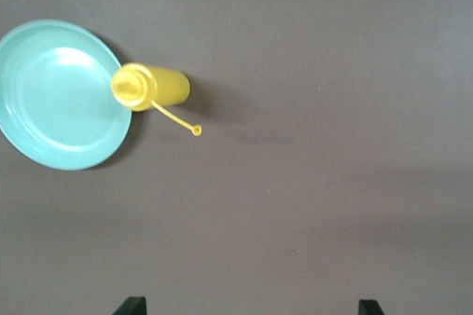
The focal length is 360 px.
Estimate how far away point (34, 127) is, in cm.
51.8
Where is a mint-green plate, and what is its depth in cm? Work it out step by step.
Pixel: (58, 93)
Opposite edges: (40, 20), (73, 169)
Span in the image = sqrt((73 - 40)^2 + (169 - 20)^2) = 153 px
Physical span ≈ 20.2 cm
Distance = focal length * physical span / span in the image = 360 * 20.2 / 153 = 47.5 cm
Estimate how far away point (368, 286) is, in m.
0.579
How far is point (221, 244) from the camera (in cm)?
56.6
